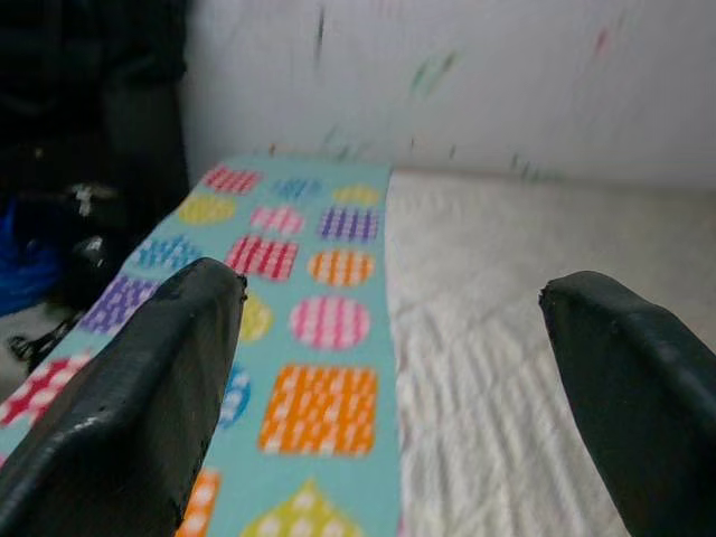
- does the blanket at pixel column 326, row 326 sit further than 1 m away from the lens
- No.
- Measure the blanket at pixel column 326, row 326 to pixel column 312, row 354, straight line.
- Around 6.8 cm.
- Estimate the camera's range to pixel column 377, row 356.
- Around 68.2 cm.
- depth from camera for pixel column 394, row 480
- Around 50.8 cm.
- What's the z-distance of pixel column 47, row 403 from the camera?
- Around 56.8 cm.
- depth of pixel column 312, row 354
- Around 67.5 cm.
